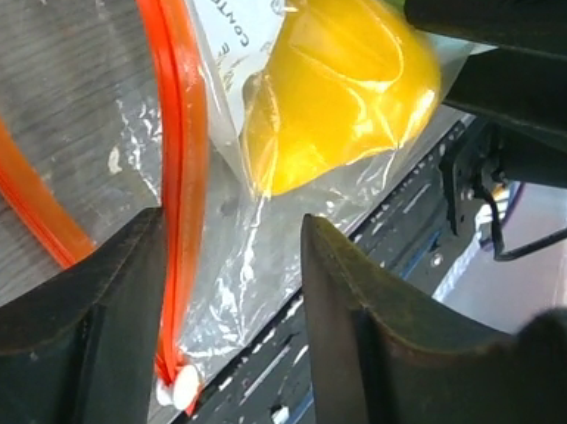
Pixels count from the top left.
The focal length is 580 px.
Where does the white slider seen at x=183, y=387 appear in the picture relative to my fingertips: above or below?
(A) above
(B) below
B
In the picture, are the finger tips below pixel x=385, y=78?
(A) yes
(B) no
A
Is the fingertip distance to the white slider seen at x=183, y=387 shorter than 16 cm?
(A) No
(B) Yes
B
